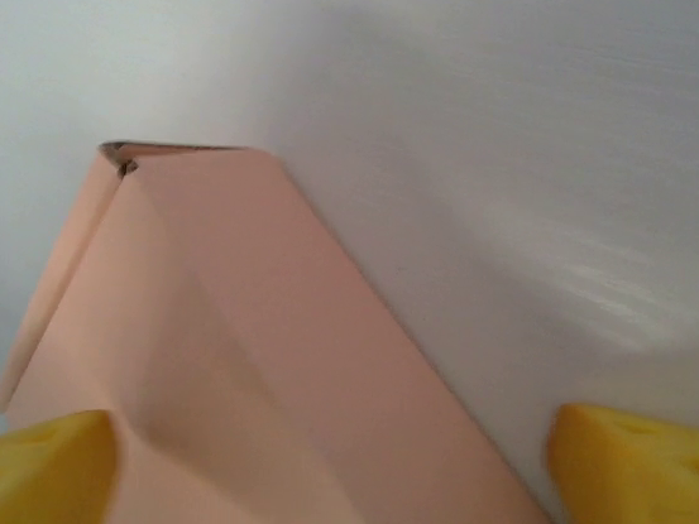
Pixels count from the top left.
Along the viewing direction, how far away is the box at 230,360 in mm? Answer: Estimated at 81 mm.
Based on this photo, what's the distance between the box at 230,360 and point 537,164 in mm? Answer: My estimate is 61 mm.
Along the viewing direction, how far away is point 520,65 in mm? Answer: 83 mm.
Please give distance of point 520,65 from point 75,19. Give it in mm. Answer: roughly 140 mm
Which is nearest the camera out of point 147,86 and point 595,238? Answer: Point 595,238, by the look of it.
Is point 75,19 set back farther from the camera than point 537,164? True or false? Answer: True
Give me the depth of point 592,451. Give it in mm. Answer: I'd estimate 86 mm.
